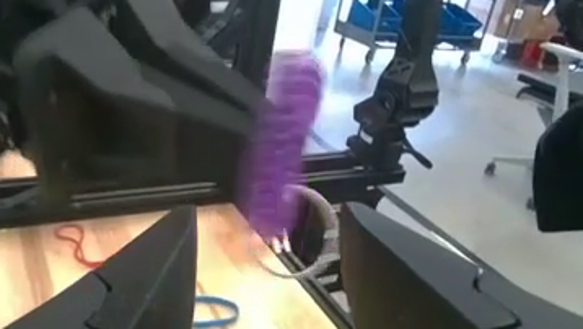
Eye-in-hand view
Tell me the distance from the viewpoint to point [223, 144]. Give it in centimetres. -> About 15.5 cm
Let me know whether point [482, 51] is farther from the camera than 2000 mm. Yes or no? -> Yes
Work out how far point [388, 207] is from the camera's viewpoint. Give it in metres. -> About 2.598 m
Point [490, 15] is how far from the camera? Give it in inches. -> About 210.9 in
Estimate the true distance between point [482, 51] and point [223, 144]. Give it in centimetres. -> About 570.5 cm
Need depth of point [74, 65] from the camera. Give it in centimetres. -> About 13.9 cm
